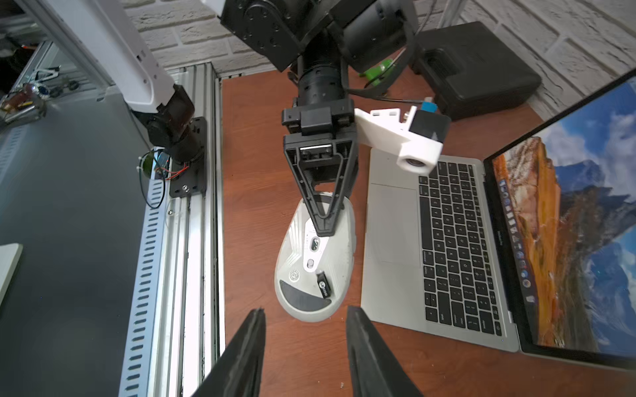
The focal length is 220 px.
> The upturned grey-white oval mouse stays put while the slim silver-grey laptop is moved to it. Is that move closer to the camera or farther from the camera?
closer
> To bring the upturned grey-white oval mouse to the slim silver-grey laptop, should the robot move it toward the left or the right side of the image?
right
